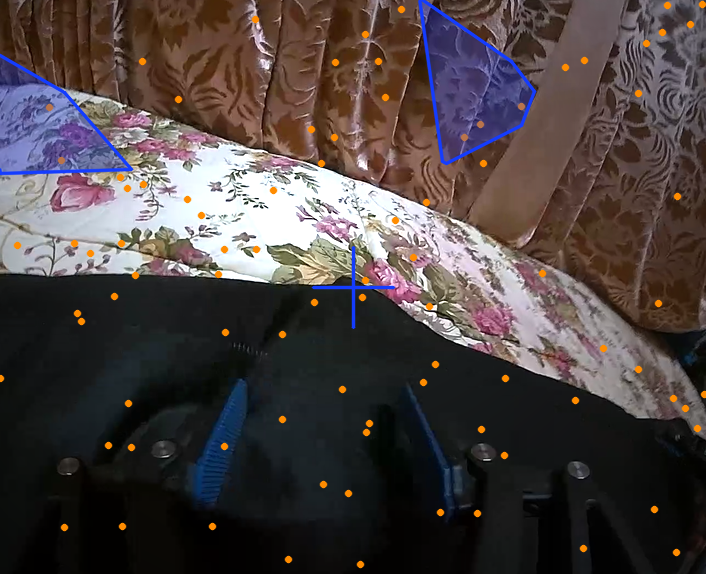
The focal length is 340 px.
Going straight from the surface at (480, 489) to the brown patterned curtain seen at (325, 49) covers 43.7 cm.
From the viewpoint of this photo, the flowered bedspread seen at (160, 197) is 22.0 cm away.
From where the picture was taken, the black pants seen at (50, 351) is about 8.1 cm away.
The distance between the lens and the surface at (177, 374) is 10.0 cm.
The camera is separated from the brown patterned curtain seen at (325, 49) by 33.8 cm.
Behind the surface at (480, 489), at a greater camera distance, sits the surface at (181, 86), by 28.0 cm.
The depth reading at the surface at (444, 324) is 23.7 cm.
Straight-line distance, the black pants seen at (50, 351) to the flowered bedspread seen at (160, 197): 17.1 cm.
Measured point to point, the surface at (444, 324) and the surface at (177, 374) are 18.5 cm apart.
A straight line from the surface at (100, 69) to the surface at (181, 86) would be 13.4 cm long.
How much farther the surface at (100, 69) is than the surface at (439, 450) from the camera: 21.3 cm.
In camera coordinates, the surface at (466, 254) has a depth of 39.0 cm.
